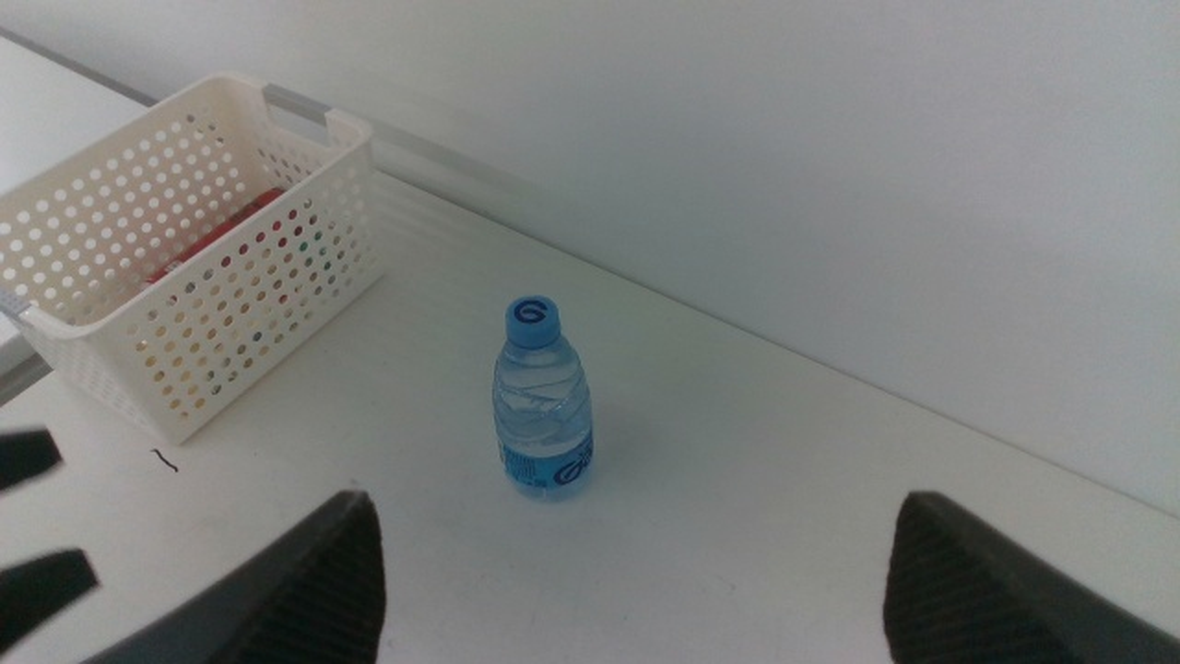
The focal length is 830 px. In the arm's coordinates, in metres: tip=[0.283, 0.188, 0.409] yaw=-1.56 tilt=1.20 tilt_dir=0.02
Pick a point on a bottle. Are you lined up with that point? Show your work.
Bottle: at (539, 386)
Spot straight below the gripper: below the image
Offset right in the image ≈ -0.042 m
Offset up in the image ≈ 0.293 m
Image right, in the arm's axes = (cos(yaw), sin(yaw)) = (cos(-1.56), sin(-1.56)) = (0.011, -1.000)
Image up, in the arm's axes = (-sin(yaw), cos(yaw)) = (1.000, 0.011)
Move = offset right × image right + offset up × image up = -0.042 × (0.011, -1.000) + 0.293 × (1.000, 0.011) = (0.293, 0.045) m
Target = tip + move = (0.283, 0.188) + (0.293, 0.045) = (0.576, 0.233) m
Distance to move = √(0.293² + 0.045²) = 0.296 m
Lined up (within 0.02 m)? 0.296 ≥ 0.02, so no
